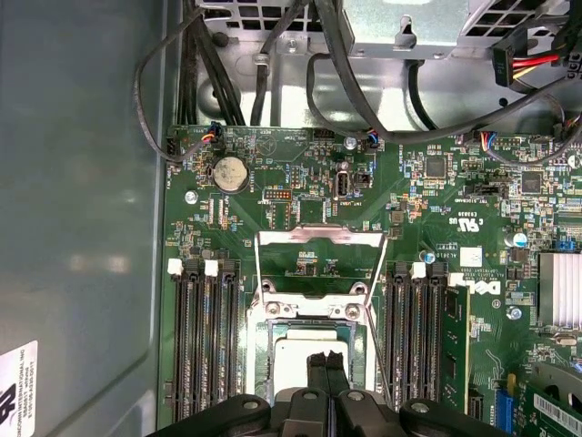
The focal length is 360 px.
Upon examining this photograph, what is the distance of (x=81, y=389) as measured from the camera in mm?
139

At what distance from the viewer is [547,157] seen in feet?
0.677

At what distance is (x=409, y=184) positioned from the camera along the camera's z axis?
0.216 meters

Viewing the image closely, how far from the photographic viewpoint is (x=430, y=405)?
0.350ft

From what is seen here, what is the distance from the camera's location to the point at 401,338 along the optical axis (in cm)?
21.1

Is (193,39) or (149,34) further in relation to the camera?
(193,39)

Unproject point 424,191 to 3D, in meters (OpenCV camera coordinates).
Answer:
(0.081, -0.020, 0.216)

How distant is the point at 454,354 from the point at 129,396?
17.1 cm

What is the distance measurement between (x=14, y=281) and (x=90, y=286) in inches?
1.64

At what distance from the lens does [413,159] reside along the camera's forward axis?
0.709ft

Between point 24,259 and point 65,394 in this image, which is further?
point 65,394

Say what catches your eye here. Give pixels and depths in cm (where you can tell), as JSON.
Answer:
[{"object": "grey case wall", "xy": [83, 209], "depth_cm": 13.8}, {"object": "cpu cover", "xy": [320, 237]}]

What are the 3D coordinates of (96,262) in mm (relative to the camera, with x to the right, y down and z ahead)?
(-80, 15, 149)

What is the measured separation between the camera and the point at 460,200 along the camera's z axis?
21.5 cm

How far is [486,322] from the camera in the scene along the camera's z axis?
0.214m

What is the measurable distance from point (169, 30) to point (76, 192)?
0.130 metres

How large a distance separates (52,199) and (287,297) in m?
0.119

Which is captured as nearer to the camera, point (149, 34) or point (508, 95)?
point (149, 34)
